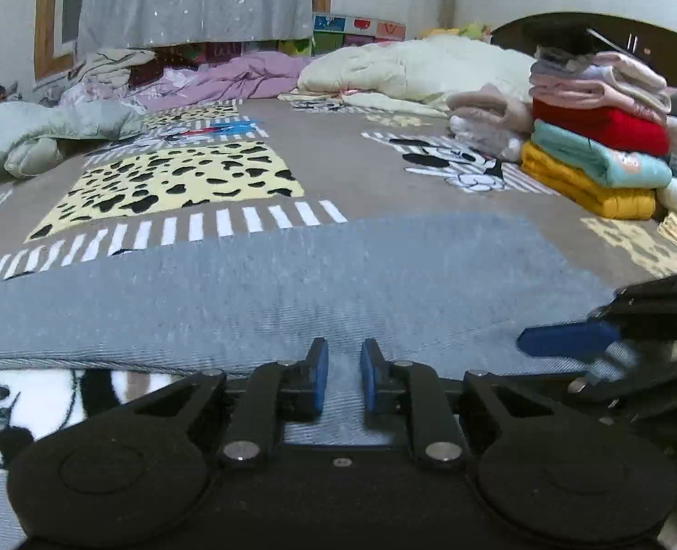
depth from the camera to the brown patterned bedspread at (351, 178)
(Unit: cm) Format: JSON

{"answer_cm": 35.8}

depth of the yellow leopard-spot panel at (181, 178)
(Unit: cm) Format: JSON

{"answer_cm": 34.3}

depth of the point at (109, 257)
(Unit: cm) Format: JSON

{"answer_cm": 19.7}

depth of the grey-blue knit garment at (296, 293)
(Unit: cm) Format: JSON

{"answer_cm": 17.9}

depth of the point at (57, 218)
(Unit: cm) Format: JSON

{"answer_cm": 27.2}

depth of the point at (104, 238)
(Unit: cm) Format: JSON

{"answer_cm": 23.6}

